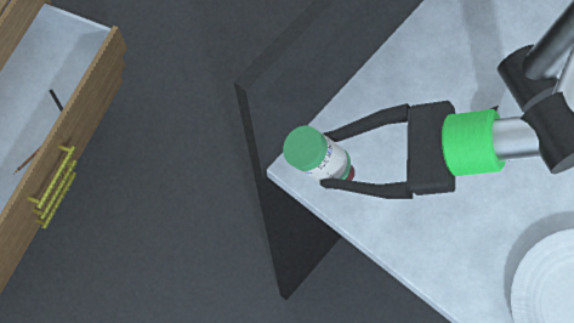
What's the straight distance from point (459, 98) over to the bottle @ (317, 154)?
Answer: 42.5 centimetres
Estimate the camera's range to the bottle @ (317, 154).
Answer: 101.3 centimetres
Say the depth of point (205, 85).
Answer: 231.9 centimetres
